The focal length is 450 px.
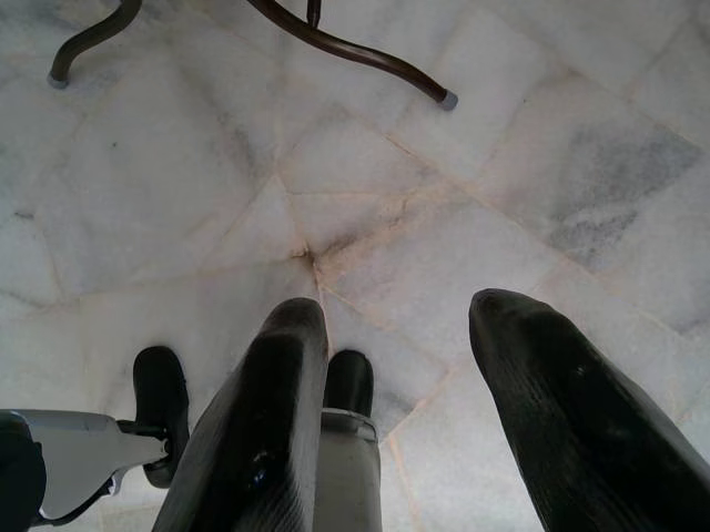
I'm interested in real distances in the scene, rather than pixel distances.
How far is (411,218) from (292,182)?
19.1 cm

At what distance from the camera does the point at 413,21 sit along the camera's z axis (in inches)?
28.15

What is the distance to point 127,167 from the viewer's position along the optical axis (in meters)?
0.71

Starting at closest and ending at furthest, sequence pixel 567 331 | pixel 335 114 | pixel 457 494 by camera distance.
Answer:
1. pixel 567 331
2. pixel 457 494
3. pixel 335 114

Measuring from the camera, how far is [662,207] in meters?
0.65

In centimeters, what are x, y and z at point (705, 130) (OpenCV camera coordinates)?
(52.2, -20.1, 66.6)

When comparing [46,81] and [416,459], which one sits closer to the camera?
[416,459]

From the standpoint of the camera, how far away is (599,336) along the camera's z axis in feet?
2.08

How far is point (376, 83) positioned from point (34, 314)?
63.9 centimetres

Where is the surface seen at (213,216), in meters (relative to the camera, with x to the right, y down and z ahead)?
(-0.219, -0.074, 0.692)

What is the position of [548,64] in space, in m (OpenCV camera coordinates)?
(0.302, -0.312, 0.695)

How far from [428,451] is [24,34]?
94.6 cm

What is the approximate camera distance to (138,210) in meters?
0.70

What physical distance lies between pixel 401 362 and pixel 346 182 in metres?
0.28

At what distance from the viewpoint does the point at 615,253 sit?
648 millimetres

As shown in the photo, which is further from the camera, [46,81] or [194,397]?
[46,81]

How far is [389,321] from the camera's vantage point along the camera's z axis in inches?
25.59

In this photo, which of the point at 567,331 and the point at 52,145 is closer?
the point at 567,331

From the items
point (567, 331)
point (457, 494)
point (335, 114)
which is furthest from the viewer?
point (335, 114)

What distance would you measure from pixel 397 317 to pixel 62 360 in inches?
19.97

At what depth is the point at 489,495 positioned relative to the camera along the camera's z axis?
61.0 centimetres

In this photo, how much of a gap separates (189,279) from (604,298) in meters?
0.61

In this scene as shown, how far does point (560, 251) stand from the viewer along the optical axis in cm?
65.3
